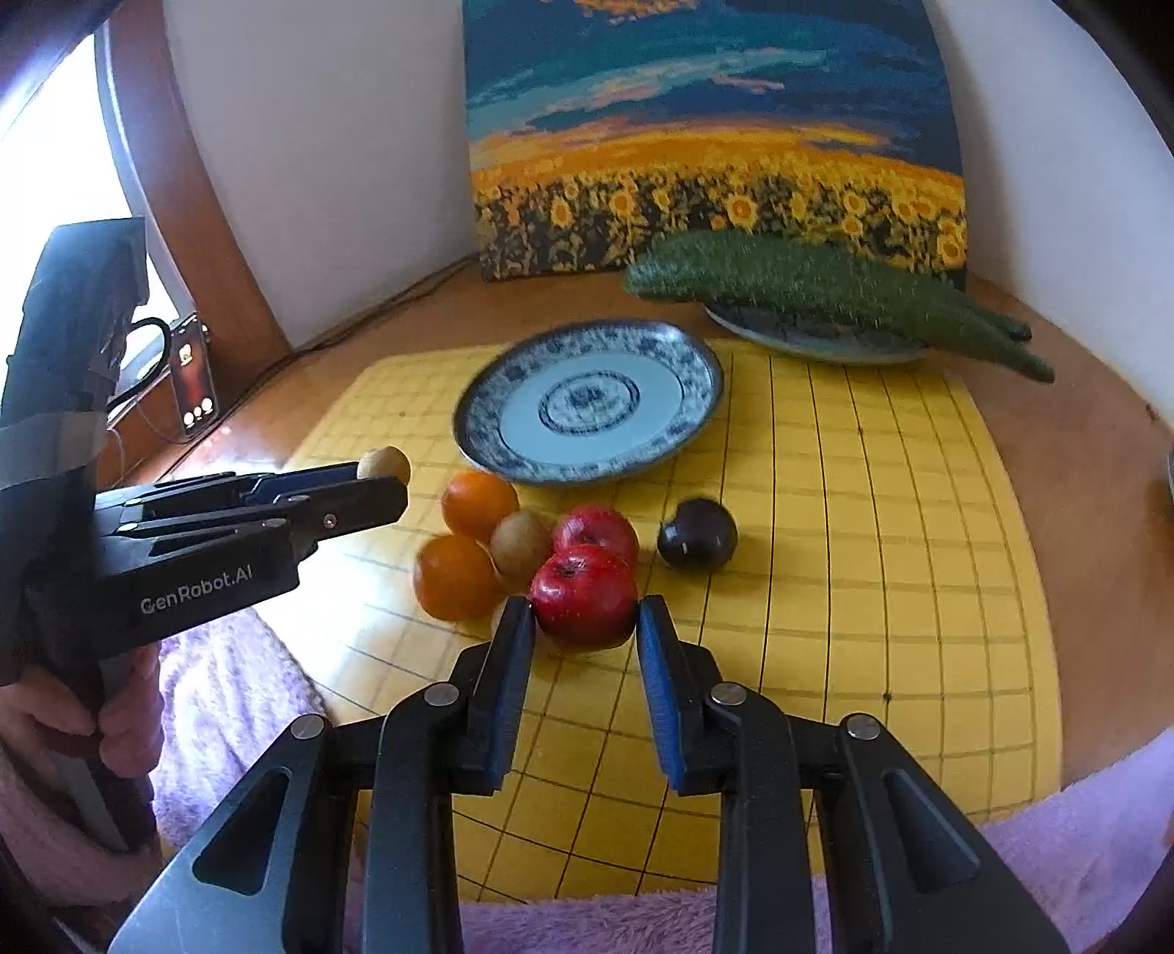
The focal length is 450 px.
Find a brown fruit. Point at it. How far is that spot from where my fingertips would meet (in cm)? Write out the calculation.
Where the fingertips would meet: pixel (591, 616), depth ≈ 12.9 cm
Brown fruit: pixel (519, 545), depth ≈ 16.7 cm
Forward = object depth - fingertip depth = 16.7 - 12.9 = 3.8 cm
Right of the fingertips ≈ -2.6 cm
Down from the fingertips ≈ -1.6 cm
Straight-line distance = sqrt(forward^2 + right^2 + down^2) = sqrt(3.8^2 + (-2.6)^2 + (-1.6)^2) = 4.9 cm
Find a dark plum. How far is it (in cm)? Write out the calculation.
Position in the image: (698, 534)
Edges: (669, 566), (727, 509)
Size in pixels = sqrt((727 - 669)^2 + (566 - 509)^2) = 81 px
Real size ≈ 2.9 cm
Depth = focal length * real size / size in pixels = 450 * 2.9 / 81 = 16.1 cm
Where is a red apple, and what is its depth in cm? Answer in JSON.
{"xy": [585, 606], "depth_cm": 11.0}
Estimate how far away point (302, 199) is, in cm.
37.8
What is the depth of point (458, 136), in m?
0.403
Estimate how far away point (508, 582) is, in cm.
17.4
